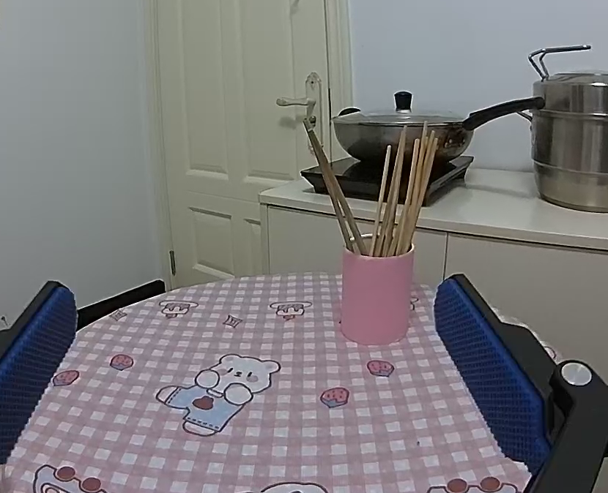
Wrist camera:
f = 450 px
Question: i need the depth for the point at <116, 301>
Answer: 189.2 centimetres

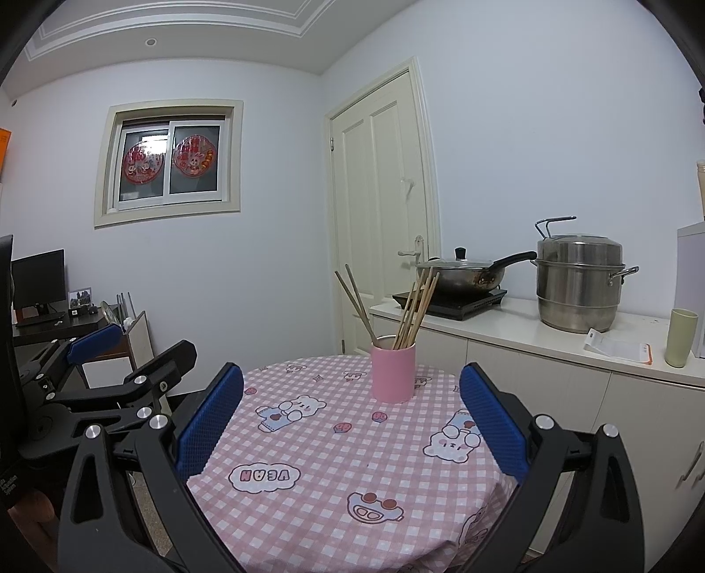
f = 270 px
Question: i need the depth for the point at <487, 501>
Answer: 20.8 centimetres

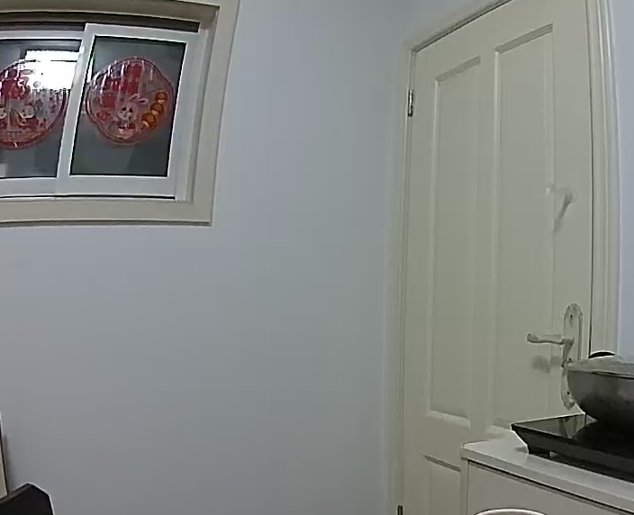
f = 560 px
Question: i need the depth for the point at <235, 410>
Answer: 178.8 centimetres

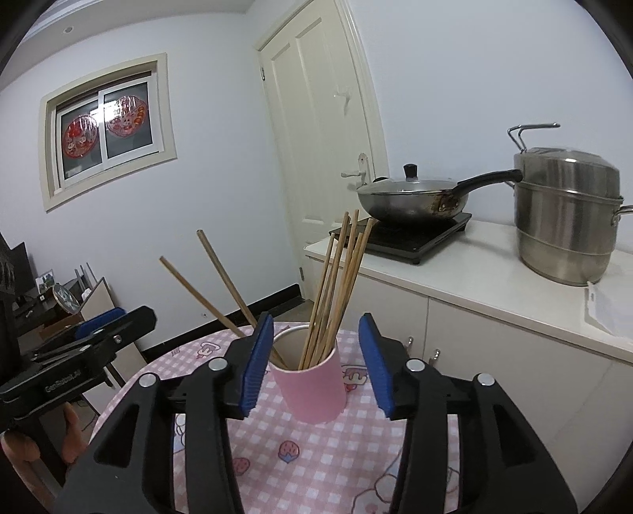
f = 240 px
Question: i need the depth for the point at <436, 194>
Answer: 46.9 centimetres

